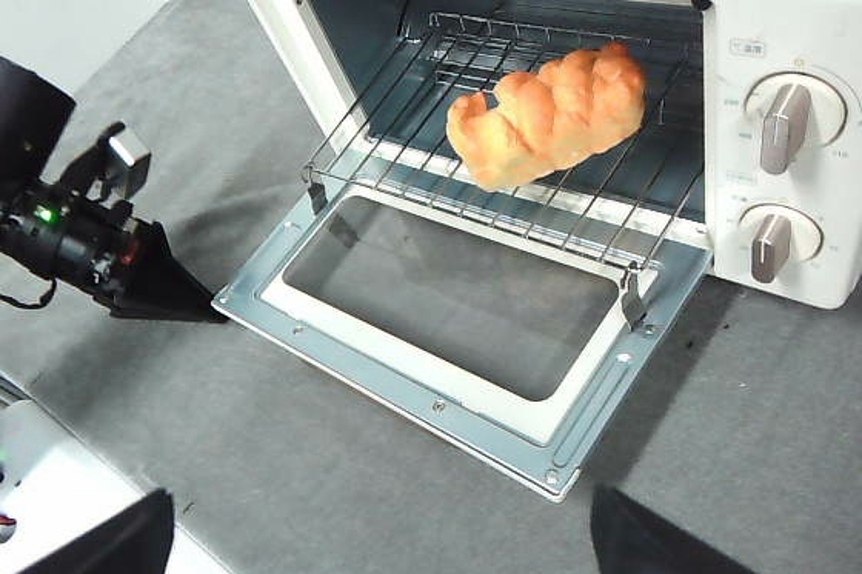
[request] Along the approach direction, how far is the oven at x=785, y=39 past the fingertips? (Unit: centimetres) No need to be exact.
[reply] 17 cm.
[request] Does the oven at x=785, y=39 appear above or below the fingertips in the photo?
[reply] Above.
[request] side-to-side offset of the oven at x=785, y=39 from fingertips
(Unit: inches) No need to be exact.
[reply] 6 in right.
